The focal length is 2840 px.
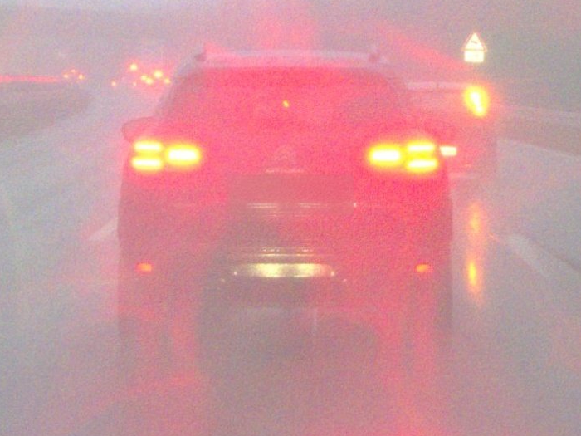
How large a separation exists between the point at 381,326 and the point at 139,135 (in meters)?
1.54

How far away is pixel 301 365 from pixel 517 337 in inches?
42.5

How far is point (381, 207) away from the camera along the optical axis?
14128mm

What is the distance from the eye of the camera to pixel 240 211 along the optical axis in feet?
46.2

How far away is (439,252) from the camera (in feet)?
46.6

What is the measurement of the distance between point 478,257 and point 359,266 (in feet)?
1.98

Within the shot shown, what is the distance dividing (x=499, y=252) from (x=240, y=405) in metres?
1.49

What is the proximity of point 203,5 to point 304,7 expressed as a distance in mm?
507

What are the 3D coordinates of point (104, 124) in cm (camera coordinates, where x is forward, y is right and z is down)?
(1425, -93, -46)

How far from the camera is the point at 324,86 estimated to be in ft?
46.3

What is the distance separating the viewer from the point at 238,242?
14.1 metres

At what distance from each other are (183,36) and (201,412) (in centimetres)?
185

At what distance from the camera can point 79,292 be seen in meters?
14.2

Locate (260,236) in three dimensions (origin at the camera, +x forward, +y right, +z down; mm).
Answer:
(14073, -148, 89)

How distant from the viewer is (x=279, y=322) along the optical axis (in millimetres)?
14050

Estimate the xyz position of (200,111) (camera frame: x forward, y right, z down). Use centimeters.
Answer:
(1417, -45, -53)

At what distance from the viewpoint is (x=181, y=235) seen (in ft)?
46.7

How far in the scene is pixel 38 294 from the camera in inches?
562
